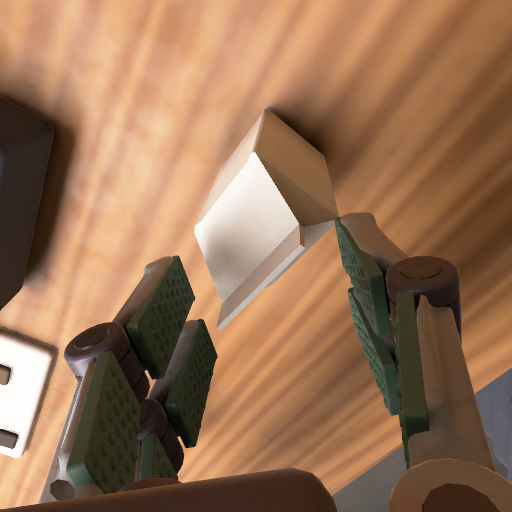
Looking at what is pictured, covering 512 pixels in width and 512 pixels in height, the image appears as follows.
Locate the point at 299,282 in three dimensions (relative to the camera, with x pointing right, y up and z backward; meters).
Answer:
(0.035, -0.021, -0.298)

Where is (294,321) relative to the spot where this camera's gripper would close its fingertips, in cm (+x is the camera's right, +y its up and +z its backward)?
(2.8, -3.5, -18.7)

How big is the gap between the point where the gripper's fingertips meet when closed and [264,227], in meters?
0.03

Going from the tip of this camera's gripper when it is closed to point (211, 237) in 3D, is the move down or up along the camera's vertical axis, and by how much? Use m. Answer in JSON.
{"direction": "up", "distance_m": 0.030}

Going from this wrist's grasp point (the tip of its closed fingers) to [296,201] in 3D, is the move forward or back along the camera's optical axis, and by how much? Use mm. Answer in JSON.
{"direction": "forward", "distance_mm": 20}

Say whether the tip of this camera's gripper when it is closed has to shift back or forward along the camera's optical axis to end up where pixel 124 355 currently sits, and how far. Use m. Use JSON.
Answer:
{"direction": "back", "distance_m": 0.035}

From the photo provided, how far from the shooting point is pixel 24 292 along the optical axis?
32.7cm

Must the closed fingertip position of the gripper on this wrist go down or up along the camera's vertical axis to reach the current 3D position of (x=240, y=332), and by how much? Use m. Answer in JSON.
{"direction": "down", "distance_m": 0.047}

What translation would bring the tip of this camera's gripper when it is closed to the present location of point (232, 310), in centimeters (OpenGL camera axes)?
(-1.4, 0.2, -0.1)

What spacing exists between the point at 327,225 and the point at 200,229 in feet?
0.19

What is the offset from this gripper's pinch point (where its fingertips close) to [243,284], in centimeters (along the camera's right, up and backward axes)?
(-1.0, 1.1, -0.8)

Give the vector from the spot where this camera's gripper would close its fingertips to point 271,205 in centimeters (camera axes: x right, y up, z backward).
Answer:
(0.1, 4.1, -0.6)

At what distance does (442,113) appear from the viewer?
8.77 inches

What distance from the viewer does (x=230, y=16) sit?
0.671 feet

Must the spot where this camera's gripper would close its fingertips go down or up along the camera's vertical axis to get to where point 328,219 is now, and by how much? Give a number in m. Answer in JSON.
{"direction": "up", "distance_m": 0.037}

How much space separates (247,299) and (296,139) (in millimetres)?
122

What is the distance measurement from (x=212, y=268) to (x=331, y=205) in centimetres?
6.2

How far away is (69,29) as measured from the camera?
0.21 meters

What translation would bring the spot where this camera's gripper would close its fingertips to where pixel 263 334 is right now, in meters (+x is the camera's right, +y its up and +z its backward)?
(0.001, -0.049, -0.198)

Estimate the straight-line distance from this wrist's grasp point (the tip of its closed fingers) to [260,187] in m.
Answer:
0.05
